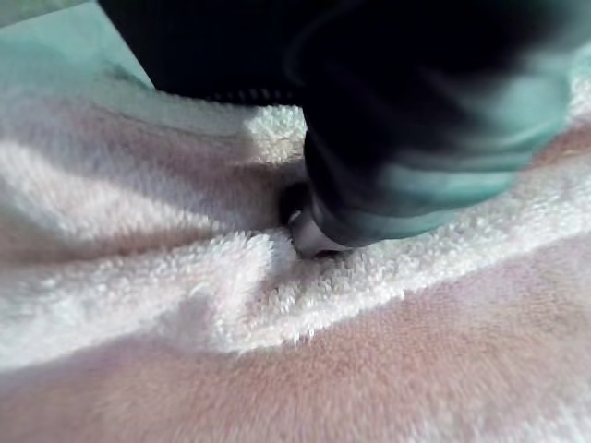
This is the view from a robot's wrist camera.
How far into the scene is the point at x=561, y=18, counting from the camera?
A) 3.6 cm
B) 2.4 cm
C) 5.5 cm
A
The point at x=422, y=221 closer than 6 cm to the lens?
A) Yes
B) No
B
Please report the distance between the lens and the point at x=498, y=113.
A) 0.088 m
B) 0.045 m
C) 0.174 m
B
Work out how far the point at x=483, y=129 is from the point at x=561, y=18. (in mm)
16 mm
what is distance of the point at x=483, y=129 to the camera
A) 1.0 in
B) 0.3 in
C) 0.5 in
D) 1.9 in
D
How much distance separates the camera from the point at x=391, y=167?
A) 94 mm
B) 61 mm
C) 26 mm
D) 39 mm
B
